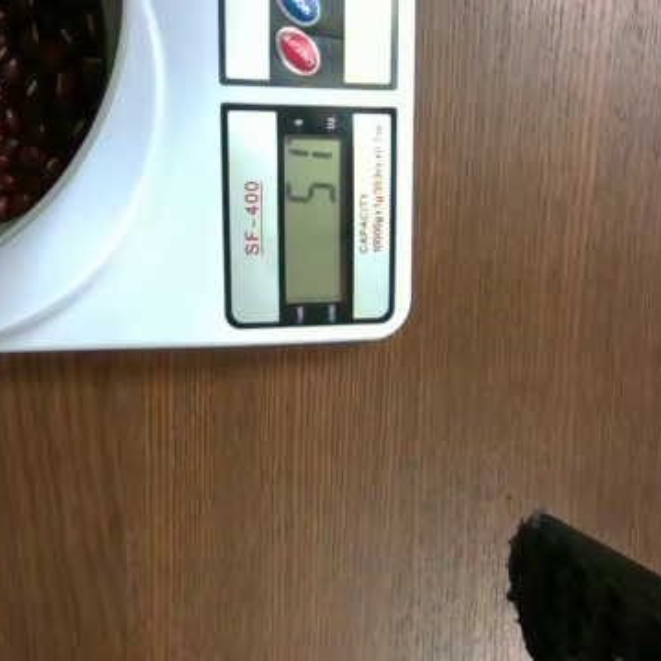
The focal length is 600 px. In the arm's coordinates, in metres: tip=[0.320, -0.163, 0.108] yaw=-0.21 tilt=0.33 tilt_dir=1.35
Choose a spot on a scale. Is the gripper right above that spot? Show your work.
Scale: at (217, 237)
Spot straight below the gripper: (240, 386)
Error right in the picture: about -0.008 m
Error up in the picture: about 0.051 m
Picture right, in the arm's axes = (cos(yaw), sin(yaw)) = (cos(-0.21), sin(-0.21)) = (0.978, -0.208)
Picture up, in the arm's axes = (-sin(yaw), cos(yaw)) = (0.208, 0.978)
Move = error right * picture right + error up * picture up = -0.008 * (0.978, -0.208) + 0.051 * (0.208, 0.978) = (0.003, 0.052) m
New position = tip + move = (0.320, -0.163) + (0.003, 0.052) = (0.323, -0.111) m
Length of the move = sqrt(0.003^2 + 0.052^2) = 0.052 m
Lined up (within 0.02 m)? 0.052 >= 0.02, so no
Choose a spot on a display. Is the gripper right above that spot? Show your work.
Display: at (311, 149)
Spot straight below the gripper: (240, 386)
Error right in the picture: about 0.021 m
Error up in the picture: about 0.079 m
Picture right, in the arm's axes = (cos(yaw), sin(yaw)) = (cos(-0.21), sin(-0.21)) = (0.978, -0.208)
Picture up, in the arm's axes = (-sin(yaw), cos(yaw)) = (0.208, 0.978)
Move = error right * picture right + error up * picture up = 0.021 * (0.978, -0.208) + 0.079 * (0.208, 0.978) = (0.037, 0.073) m
New position = tip + move = (0.320, -0.163) + (0.037, 0.073) = (0.357, -0.090) m
Length of the move = sqrt(0.037^2 + 0.073^2) = 0.082 m
Lined up (within 0.02 m)? 0.082 >= 0.02, so no
